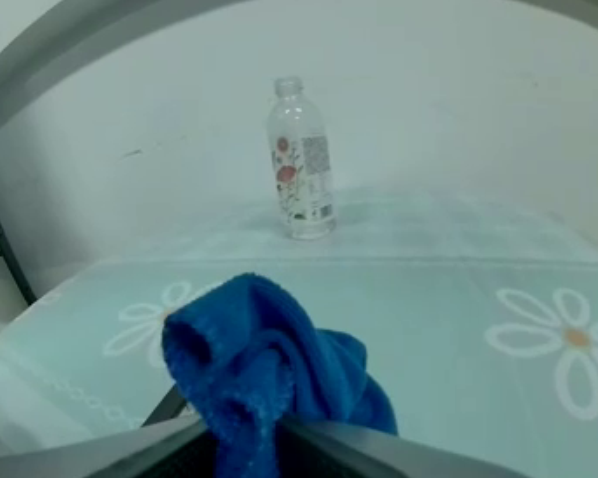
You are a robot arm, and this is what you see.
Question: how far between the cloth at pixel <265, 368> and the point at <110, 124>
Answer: approx. 92.5cm

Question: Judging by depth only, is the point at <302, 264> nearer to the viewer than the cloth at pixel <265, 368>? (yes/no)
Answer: no

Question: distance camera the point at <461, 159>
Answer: approx. 73.1cm

